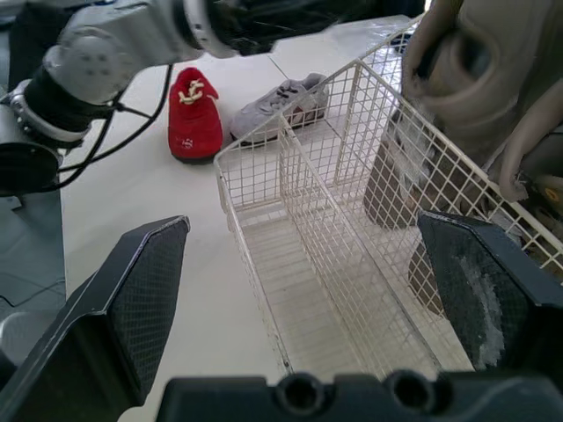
Would you need to subtract from the red shoe at pixel column 194, row 122's x-coordinate to reach the centre's x?
A: yes
B: no
=> B
If the arm carries something sideways from the small grey shoe at pixel column 310, row 109 to the red shoe at pixel column 194, row 122, which direction does it move across the picture, right or left?
A: left
B: right
=> A
